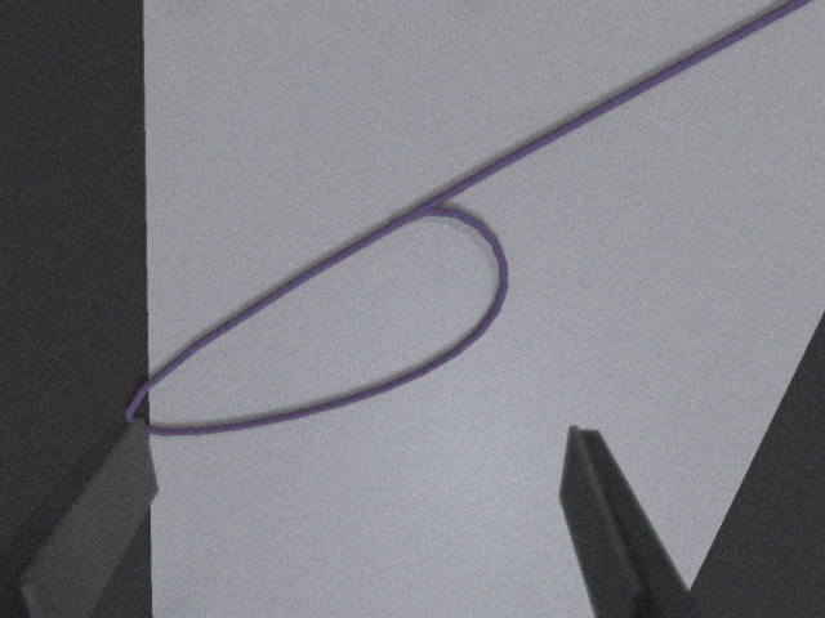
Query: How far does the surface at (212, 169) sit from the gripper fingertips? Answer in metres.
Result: roughly 0.132 m
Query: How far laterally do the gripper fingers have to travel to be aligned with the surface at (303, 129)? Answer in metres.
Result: 0.027 m to the left
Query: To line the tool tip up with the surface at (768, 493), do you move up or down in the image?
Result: down
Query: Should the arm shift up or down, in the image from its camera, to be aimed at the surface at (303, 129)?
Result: up
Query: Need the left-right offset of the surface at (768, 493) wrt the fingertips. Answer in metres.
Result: 0.163 m to the right
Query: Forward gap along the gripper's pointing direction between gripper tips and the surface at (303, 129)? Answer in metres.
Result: roughly 0.115 m
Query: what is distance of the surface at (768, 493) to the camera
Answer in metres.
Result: roughly 0.264 m
